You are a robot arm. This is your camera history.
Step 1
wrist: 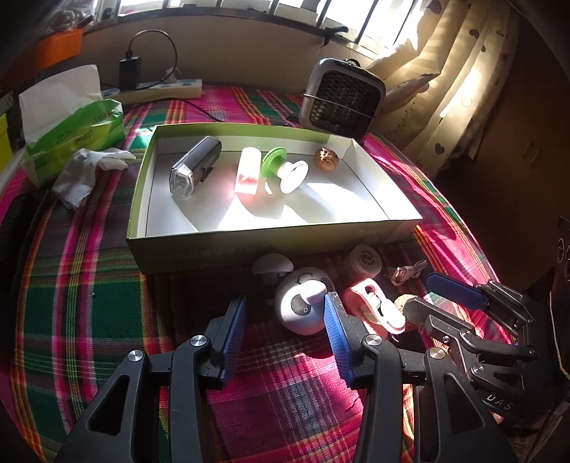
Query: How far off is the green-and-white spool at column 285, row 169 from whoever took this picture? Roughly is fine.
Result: 7 in
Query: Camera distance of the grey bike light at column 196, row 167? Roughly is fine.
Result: 6 in
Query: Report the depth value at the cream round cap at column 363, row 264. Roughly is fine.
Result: 6 in
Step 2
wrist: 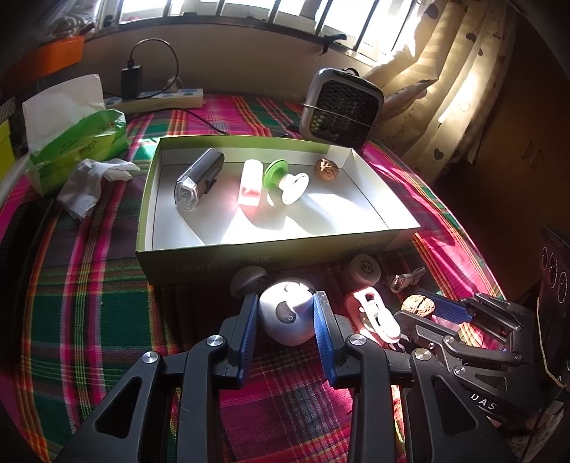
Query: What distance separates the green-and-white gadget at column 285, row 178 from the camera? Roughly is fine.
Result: 8 in
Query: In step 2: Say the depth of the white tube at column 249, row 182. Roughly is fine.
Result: 7 in
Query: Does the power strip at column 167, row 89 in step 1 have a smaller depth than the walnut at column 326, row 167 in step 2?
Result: No
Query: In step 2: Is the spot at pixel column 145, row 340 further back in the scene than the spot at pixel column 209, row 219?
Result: No
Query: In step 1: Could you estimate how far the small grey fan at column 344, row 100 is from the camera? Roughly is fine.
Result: 10 in
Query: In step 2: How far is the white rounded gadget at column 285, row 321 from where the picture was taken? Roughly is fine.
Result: 4 in
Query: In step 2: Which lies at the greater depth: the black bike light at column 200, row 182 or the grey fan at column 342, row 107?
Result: The grey fan
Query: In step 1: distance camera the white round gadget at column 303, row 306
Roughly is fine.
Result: 5 in
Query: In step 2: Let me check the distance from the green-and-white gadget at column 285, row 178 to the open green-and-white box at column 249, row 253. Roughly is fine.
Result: 4 in
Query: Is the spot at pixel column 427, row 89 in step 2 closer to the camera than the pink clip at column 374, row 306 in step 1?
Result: No
